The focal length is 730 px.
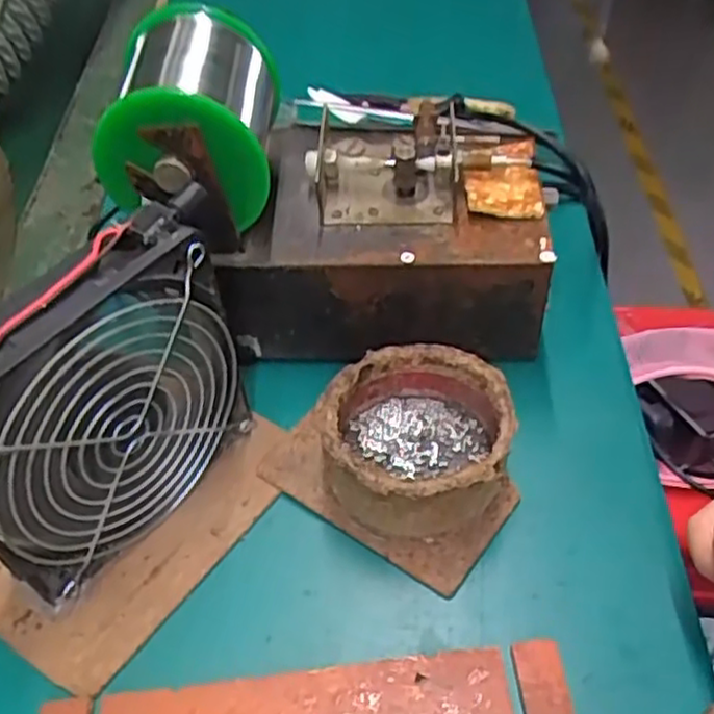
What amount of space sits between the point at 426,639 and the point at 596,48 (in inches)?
92.17

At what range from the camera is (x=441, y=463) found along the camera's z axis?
1.118ft

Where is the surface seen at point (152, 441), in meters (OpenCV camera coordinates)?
(-0.082, 0.035, 0.301)

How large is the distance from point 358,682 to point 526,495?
0.115 meters

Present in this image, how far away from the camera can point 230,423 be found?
351 millimetres

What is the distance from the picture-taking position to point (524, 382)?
1.236 feet

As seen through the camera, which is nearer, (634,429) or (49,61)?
(634,429)

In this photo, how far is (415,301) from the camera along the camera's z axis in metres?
0.354

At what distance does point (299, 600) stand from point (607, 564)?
0.441ft

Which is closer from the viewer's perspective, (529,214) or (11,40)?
(529,214)

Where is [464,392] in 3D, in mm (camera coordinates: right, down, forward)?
(52, 18, 351)

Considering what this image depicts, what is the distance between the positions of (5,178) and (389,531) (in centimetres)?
23.4

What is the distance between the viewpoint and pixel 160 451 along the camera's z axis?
30.8 cm

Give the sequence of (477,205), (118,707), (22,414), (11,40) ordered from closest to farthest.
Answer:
(22,414) → (118,707) → (477,205) → (11,40)

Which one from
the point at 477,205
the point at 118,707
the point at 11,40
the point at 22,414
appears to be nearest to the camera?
the point at 22,414

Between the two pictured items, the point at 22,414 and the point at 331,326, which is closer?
the point at 22,414

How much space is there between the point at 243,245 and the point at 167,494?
0.384 ft

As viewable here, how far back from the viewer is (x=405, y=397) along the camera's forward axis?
369mm

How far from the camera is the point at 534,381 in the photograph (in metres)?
0.378

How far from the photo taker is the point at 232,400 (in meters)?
0.336

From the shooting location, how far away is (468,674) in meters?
0.271

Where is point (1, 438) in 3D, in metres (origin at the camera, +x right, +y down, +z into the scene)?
(-0.111, 0.026, 0.239)
